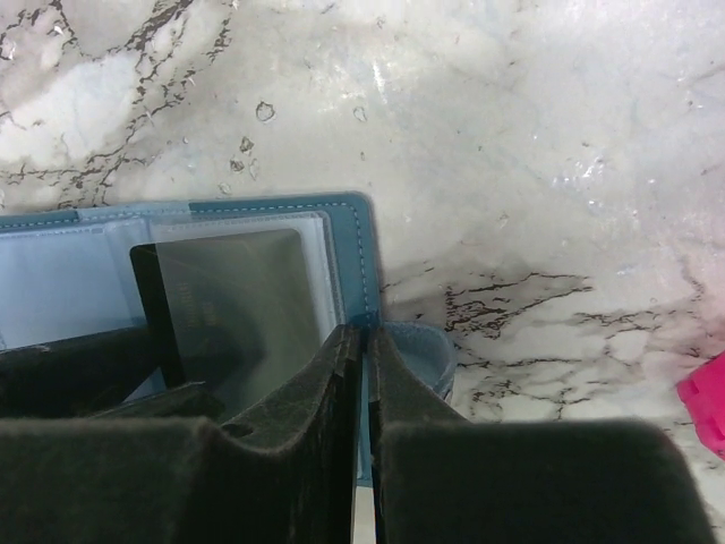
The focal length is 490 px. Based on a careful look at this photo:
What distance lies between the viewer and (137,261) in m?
0.164

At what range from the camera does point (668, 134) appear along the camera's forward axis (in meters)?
0.110

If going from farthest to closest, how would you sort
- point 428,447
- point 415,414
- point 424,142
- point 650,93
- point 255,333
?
point 255,333, point 424,142, point 650,93, point 415,414, point 428,447

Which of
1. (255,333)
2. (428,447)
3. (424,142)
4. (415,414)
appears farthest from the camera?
(255,333)

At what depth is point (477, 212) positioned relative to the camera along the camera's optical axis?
0.131m

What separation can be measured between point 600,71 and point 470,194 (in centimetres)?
4.1

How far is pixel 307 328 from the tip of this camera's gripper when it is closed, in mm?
21

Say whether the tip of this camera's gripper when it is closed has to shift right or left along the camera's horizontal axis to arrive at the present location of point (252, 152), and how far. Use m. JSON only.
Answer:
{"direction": "left", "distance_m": 0.033}

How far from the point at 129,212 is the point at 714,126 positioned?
16.9cm

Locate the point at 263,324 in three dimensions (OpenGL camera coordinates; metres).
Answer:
(-0.032, -0.017, -0.163)

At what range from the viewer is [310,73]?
0.132 metres

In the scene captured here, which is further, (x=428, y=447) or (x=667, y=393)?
(x=667, y=393)

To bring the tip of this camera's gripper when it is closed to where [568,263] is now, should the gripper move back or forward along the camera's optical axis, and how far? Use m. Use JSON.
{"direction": "back", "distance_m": 0.021}

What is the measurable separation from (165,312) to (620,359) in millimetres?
141

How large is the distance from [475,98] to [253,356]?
0.352 feet

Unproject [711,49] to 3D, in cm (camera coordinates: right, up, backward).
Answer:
(7.5, 4.8, -10.2)

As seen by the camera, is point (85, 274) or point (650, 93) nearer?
point (650, 93)

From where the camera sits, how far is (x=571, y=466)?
0.102ft

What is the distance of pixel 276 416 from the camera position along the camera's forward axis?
81 millimetres

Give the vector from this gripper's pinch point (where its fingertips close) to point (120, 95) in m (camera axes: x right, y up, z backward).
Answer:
(-0.075, 0.074, -0.005)

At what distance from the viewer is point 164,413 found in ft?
0.428

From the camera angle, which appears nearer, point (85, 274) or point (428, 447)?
point (428, 447)

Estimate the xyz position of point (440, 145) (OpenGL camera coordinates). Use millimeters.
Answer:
(20, 33, -128)

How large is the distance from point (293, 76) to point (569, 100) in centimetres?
7.2

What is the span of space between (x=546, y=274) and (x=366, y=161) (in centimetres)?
5.8

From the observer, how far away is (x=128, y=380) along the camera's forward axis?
16.1cm

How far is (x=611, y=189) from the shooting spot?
11.8 centimetres
